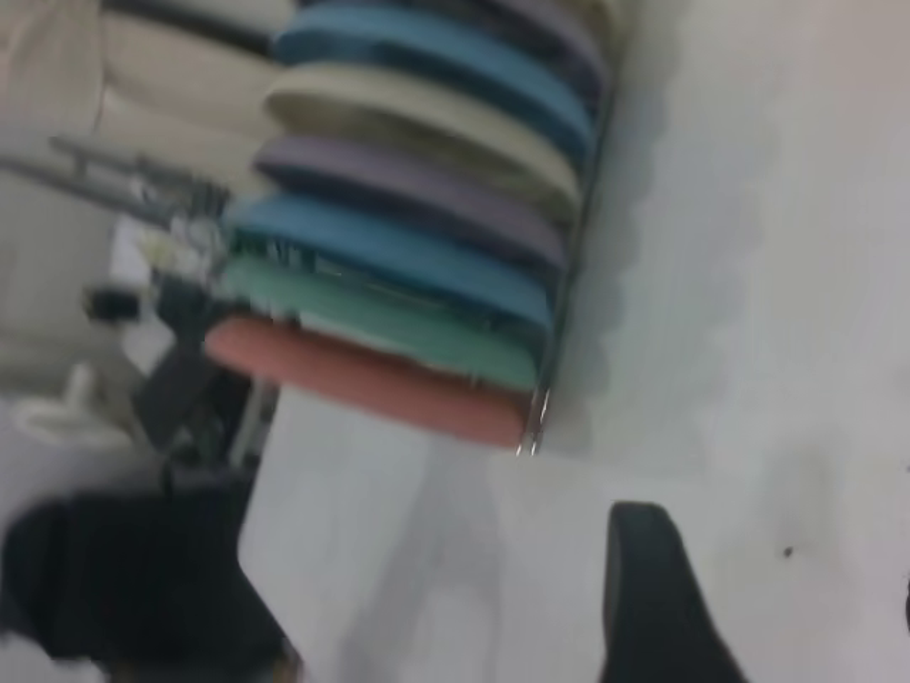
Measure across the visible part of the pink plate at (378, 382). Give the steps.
Physical span ~ 18.5 cm
Opposite edges: (211, 333), (523, 427)
Span in the image = sqrt((523 - 211)**2 + (427 - 333)**2) = 326 px
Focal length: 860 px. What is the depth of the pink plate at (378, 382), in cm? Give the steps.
Distance = focal length * physical span / span in the image = 860 * 18.5 / 326 = 48.8 cm
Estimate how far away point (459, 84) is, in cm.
44.2
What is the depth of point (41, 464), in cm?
276.7
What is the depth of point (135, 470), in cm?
288.5
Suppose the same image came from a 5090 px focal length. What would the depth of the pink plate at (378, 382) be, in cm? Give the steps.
Distance = focal length * physical span / span in the image = 5090 * 18.5 / 326 = 288.8 cm
